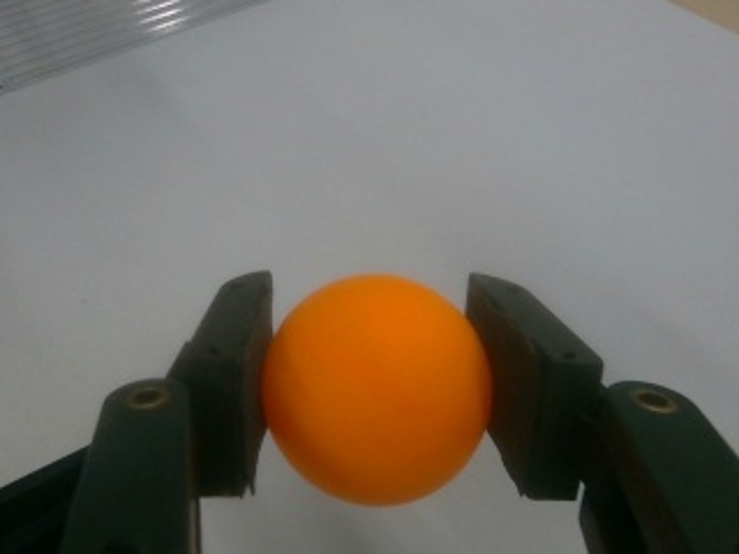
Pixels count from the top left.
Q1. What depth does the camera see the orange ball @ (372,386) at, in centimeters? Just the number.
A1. 7.3

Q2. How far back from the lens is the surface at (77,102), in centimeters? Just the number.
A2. 23.5

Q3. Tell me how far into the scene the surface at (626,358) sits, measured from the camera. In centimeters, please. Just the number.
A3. 18.4

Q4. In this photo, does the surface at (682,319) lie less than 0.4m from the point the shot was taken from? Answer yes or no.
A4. yes

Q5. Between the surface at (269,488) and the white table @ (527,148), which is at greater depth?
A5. white table @ (527,148)

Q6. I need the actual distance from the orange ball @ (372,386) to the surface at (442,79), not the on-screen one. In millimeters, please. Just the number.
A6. 227

